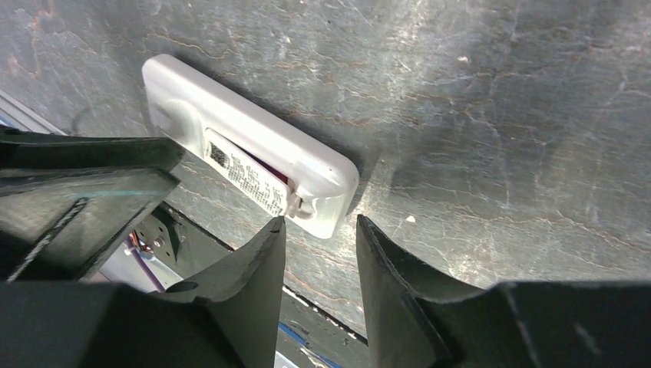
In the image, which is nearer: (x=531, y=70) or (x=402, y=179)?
(x=531, y=70)

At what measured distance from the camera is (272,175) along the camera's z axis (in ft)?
0.500

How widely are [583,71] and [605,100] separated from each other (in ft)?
0.034

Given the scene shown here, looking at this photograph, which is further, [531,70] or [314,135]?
[314,135]

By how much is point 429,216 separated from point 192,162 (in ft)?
0.549

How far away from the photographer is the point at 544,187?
0.373 feet

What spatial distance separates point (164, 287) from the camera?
43.5 centimetres

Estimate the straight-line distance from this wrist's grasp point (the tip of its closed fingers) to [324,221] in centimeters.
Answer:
0.8

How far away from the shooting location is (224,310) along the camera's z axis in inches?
2.23

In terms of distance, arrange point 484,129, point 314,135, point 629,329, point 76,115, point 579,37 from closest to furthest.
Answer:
point 629,329, point 579,37, point 484,129, point 314,135, point 76,115

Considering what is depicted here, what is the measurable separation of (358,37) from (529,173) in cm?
7.7

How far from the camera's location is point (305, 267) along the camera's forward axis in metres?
0.227

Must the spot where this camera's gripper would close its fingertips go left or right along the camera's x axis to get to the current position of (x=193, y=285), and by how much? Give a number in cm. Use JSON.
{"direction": "left", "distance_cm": 2.8}

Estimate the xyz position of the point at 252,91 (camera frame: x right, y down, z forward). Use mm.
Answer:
(-35, -46, 165)

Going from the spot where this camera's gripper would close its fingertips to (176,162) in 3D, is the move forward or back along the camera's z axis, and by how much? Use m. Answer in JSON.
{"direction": "forward", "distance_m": 0.033}

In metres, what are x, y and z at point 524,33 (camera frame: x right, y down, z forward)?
(0.057, -0.043, 0.094)

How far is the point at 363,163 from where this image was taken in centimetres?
15.1

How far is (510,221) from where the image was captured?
0.127 meters

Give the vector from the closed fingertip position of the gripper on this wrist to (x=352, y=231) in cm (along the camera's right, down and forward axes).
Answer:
(1.7, 0.8, 3.1)

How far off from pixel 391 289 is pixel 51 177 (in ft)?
0.480

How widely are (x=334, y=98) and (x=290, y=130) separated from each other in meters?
0.025

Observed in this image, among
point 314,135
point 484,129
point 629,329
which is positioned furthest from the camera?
point 314,135

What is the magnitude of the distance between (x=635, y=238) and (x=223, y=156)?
166 mm

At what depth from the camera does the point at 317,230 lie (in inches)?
6.42

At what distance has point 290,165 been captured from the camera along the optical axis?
0.486 feet

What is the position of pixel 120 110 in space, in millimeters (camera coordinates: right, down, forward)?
(-155, -56, 251)
